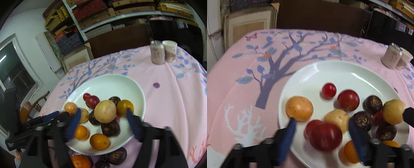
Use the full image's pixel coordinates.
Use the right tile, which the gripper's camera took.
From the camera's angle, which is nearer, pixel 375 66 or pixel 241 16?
pixel 375 66

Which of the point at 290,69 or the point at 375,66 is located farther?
the point at 375,66

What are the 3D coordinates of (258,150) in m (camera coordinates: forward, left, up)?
(0.063, 0.039, -0.047)

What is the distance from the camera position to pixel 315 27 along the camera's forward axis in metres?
0.955

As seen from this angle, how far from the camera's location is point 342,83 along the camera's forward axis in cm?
24.5

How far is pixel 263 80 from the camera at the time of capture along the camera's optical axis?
242 millimetres

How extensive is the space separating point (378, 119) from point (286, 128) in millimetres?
159

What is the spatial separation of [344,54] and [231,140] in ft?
1.276

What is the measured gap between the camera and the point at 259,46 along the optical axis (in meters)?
0.354

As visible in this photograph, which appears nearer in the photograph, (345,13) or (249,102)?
(249,102)

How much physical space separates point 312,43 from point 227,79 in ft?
0.993

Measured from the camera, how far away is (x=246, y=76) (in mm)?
244

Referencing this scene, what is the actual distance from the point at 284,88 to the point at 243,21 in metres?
1.126

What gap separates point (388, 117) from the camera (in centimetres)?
13.4

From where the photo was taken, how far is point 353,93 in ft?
0.583

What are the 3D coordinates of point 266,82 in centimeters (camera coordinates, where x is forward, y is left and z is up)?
(23.8, 10.0, 0.5)

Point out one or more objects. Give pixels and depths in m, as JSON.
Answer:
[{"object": "dark red plum", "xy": [325, 137], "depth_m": 0.126}, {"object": "white plate", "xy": [341, 74], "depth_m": 0.256}]

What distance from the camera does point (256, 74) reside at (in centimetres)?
25.3
